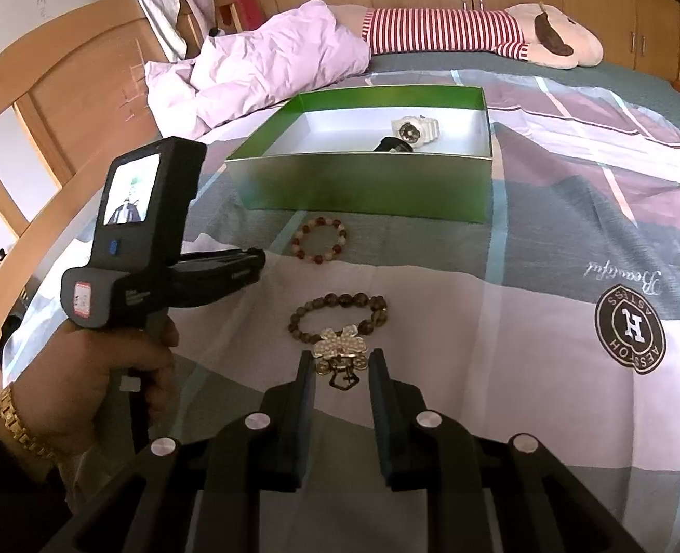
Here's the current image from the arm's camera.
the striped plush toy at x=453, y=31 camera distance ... 73 cm
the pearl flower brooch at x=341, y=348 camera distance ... 12 cm
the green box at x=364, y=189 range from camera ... 29 cm
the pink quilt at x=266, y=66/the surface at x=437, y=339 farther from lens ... the pink quilt at x=266, y=66
